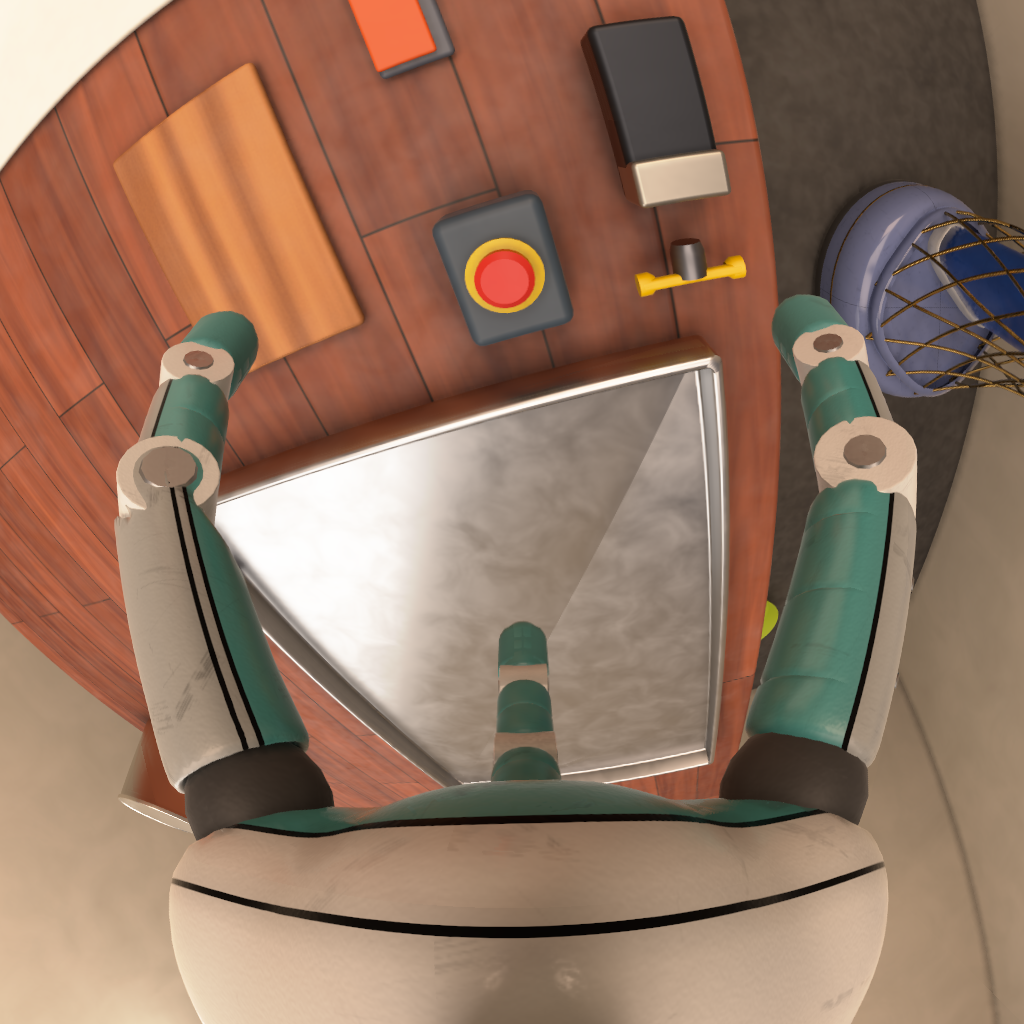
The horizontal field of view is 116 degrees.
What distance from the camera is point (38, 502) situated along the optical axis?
18.03 inches

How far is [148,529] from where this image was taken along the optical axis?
58 mm

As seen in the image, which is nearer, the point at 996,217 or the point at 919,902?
the point at 996,217

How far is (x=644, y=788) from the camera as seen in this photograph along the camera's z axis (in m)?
1.034

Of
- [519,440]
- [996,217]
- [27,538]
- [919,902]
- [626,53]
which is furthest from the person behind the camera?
[919,902]

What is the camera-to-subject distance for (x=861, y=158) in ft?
2.604

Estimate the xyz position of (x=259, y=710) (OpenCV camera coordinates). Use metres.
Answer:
(-0.029, 0.023, 0.050)

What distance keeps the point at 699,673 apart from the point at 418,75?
2.403 feet

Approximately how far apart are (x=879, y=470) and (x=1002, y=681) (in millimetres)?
2199

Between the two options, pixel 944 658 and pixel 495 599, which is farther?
pixel 944 658

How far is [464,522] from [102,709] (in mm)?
2127

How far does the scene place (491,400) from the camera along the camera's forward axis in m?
0.360

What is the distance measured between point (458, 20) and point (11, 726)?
224.8cm

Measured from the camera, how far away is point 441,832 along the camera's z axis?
28 millimetres

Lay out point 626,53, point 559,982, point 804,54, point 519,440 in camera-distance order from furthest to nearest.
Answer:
1. point 804,54
2. point 519,440
3. point 626,53
4. point 559,982

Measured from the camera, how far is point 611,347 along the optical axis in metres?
0.363

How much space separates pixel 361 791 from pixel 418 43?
1.319 metres

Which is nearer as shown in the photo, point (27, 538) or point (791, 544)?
point (27, 538)

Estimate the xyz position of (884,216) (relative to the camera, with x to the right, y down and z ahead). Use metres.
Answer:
(0.816, -0.648, 0.757)

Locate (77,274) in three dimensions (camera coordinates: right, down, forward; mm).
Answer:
(-380, -208, 289)

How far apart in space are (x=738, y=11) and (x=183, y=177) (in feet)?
3.770

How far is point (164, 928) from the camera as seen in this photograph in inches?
50.51

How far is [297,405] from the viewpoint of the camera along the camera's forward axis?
39.2 cm
